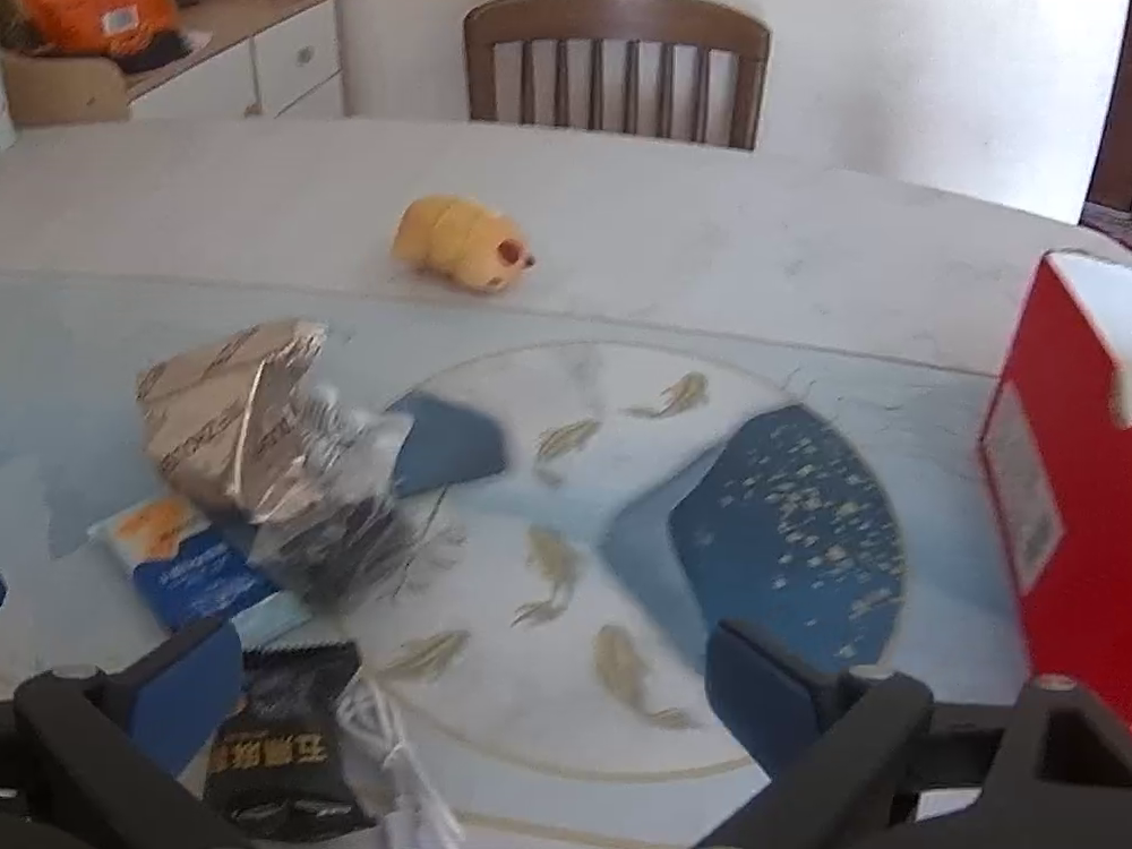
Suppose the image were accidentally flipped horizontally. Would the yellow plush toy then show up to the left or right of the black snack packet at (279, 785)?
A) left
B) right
A) left
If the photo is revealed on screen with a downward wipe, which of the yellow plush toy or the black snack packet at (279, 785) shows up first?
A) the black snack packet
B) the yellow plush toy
B) the yellow plush toy
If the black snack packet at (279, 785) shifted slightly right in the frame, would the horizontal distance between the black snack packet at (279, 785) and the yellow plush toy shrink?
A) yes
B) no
A) yes
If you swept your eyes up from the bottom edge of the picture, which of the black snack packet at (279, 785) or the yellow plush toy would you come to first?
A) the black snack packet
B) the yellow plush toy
A) the black snack packet
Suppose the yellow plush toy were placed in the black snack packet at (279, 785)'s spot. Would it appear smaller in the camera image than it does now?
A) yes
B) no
B) no
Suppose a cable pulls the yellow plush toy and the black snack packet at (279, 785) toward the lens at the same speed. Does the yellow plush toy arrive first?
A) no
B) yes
A) no
